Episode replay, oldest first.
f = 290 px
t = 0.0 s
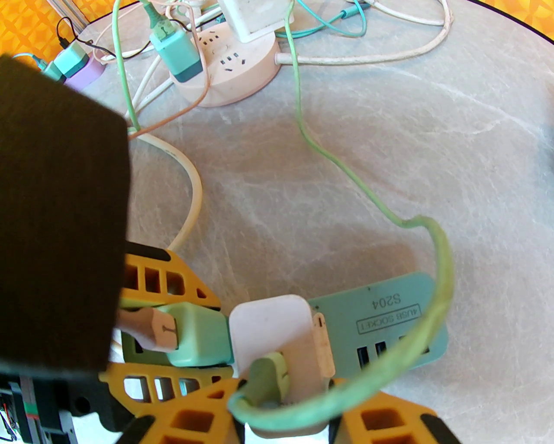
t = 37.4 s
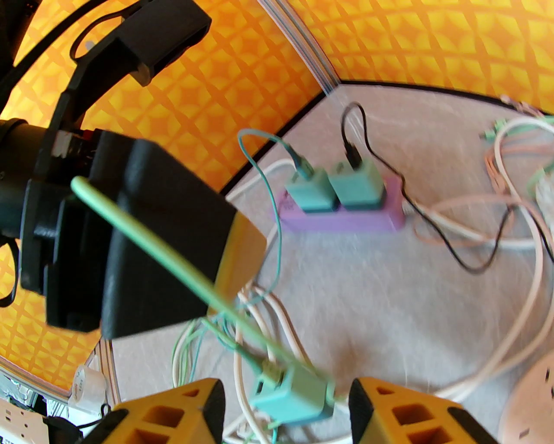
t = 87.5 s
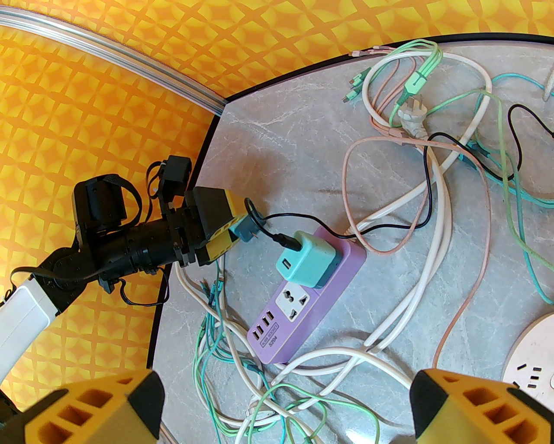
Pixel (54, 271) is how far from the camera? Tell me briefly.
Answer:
Roughly 23.4 cm from the viewpoint.
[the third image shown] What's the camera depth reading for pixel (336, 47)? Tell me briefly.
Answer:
Estimated at 36.6 cm.
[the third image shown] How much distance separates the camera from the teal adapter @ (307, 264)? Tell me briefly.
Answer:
It's roughly 23.6 cm from the lens.
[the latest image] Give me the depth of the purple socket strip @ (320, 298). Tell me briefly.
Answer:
About 27.1 cm.
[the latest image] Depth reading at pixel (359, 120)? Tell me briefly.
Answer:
That's 32.3 cm.
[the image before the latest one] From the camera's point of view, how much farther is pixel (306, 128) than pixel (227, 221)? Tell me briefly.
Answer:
39.9 cm more distance.
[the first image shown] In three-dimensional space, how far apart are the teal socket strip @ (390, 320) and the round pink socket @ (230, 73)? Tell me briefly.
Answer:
Best guess: 20.2 cm.
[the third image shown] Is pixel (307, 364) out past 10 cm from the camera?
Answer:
yes
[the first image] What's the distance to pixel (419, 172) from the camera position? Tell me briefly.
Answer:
Approximately 17.7 cm.
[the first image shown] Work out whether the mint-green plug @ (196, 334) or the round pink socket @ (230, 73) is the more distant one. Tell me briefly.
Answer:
My answer is the round pink socket.
